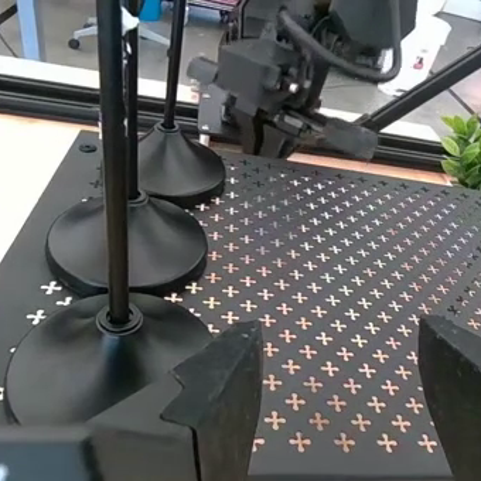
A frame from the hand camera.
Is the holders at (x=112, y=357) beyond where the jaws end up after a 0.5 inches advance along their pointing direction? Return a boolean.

True

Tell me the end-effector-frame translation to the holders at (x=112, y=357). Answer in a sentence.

The hand-frame displacement from the fingertips to the holders at (x=112, y=357) is 6.8 centimeters left, 2.0 centimeters down and 2.4 centimeters forward.

